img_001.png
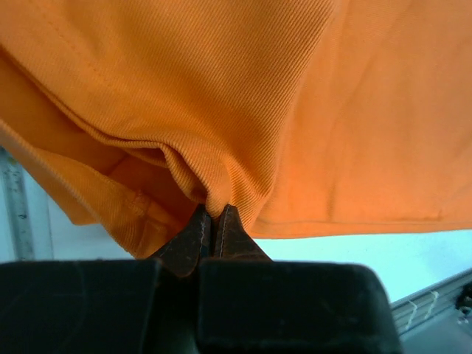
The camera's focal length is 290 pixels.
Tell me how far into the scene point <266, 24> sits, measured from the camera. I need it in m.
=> 0.135
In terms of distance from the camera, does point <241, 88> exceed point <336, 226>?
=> no
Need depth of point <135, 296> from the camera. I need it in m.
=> 0.036
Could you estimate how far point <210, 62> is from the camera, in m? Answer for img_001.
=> 0.142
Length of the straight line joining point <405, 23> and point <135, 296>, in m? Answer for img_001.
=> 0.271
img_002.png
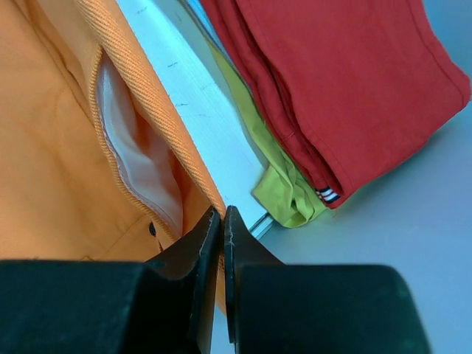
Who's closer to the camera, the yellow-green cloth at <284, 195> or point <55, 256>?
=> point <55, 256>
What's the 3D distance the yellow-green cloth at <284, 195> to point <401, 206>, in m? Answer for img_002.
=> 0.127
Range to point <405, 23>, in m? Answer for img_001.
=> 0.221
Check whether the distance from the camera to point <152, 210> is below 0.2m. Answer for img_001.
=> yes
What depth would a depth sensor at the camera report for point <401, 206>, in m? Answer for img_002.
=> 0.288
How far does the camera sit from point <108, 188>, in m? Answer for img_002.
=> 0.271
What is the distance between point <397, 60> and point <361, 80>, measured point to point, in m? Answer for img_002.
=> 0.051
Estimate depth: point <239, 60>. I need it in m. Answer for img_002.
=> 0.280
